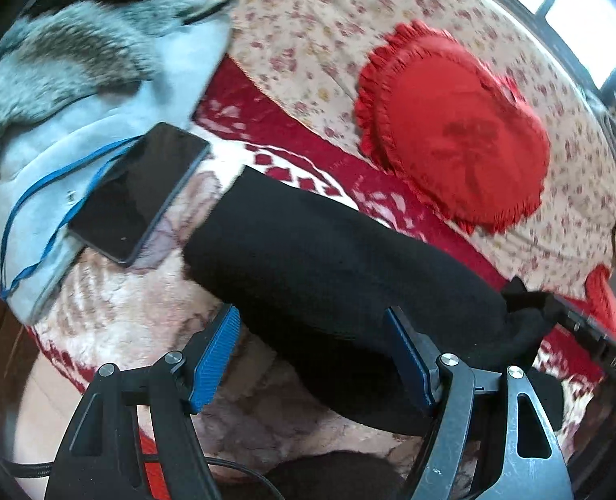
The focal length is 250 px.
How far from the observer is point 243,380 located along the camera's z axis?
144 millimetres

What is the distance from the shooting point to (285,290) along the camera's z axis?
0.14 m

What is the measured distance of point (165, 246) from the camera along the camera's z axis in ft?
0.56

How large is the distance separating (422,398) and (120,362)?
7.22 inches

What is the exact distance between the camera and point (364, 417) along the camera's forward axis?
135mm

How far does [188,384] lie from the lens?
0.210 feet

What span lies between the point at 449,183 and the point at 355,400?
1.217ft

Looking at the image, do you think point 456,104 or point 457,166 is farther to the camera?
point 457,166

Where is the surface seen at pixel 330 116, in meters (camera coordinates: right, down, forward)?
(0.044, -0.261, 0.435)

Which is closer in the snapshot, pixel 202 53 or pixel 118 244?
pixel 118 244

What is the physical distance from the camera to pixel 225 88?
29.3cm

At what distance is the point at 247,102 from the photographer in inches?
12.25

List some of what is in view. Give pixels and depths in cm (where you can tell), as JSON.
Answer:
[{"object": "black pants", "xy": [325, 263]}, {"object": "black phone", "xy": [140, 191], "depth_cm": 17.6}, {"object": "pale blue fleece jacket", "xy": [75, 91]}]

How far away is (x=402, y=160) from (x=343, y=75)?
21.0 cm

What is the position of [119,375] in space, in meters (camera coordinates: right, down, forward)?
(-0.068, 0.045, 0.061)

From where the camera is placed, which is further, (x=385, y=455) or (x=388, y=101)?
(x=388, y=101)

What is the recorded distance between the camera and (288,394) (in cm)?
14.6

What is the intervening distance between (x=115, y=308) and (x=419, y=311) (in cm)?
21.6
